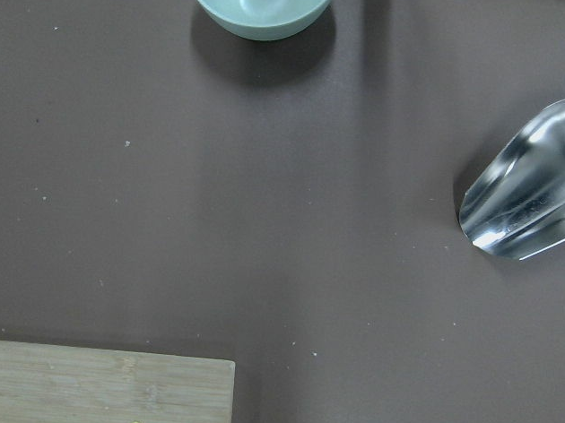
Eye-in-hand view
Query: What's the depth to pixel (x=245, y=403)?
A. 339 mm
B. 706 mm
Result: A
Query: Distance of pixel (x=522, y=384) from the lens?
A. 630 mm
B. 1194 mm
C. 332 mm
Result: C
Query: Let me know the depth of pixel (x=532, y=25).
A. 756 mm
B. 376 mm
C. 1520 mm
Result: B
Query: Distance of pixel (x=349, y=204) from the lens?
A. 536 mm
B. 359 mm
C. 1190 mm
D. 799 mm
Result: B
Query: What distance separates pixel (x=89, y=124) from the camera?
A. 380 mm
B. 610 mm
Result: A
Query: Looking at this photo, what's the depth of pixel (x=73, y=338)?
A. 353 mm
B. 212 mm
C. 587 mm
D. 127 mm
Result: A
Query: How far off is pixel (x=282, y=266) from whoever took this picture?
A. 672 mm
B. 354 mm
Result: B
